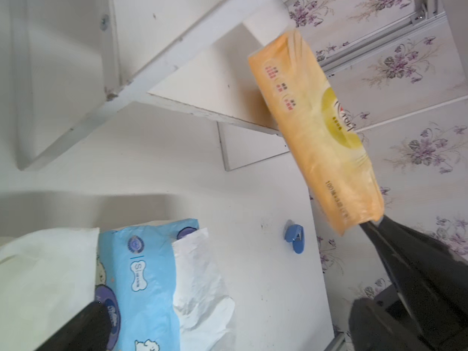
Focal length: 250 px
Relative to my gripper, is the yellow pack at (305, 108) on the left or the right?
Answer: Right
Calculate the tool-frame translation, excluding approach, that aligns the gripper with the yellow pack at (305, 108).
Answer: Right: 0.045 metres; up: 0.049 metres
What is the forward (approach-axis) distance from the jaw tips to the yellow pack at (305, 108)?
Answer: ~0.092 metres
